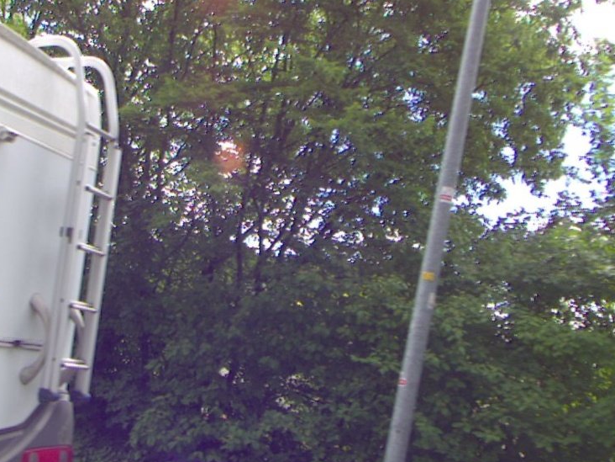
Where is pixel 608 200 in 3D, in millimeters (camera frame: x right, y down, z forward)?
(2345, -196, 7093)

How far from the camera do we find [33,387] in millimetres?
3922

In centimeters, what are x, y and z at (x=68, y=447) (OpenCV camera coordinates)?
(-121, 105, 403)

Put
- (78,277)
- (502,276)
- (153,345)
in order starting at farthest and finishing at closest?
(153,345) > (502,276) > (78,277)

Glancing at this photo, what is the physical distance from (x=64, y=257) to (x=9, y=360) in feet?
1.79

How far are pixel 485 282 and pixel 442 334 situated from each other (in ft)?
2.90

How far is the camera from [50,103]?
4.01 metres

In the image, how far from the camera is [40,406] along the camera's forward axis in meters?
3.87

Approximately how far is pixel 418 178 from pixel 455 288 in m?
1.12

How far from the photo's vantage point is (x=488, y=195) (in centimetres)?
1161

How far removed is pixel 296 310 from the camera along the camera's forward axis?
8.03 metres

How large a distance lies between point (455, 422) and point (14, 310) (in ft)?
14.5

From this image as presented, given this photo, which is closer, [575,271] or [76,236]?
[76,236]

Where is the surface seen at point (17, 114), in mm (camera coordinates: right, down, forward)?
(-1340, -519, 3763)

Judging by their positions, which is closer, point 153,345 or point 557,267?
point 557,267

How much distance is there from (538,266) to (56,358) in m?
4.92

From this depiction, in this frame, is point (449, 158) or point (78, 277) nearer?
point (78, 277)

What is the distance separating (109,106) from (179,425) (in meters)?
4.58

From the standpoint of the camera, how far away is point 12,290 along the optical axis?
3.76 metres

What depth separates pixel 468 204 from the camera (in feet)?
33.5

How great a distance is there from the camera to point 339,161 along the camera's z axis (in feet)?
24.8

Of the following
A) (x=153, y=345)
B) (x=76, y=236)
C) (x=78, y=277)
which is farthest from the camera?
(x=153, y=345)

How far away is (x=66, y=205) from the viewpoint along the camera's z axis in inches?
162
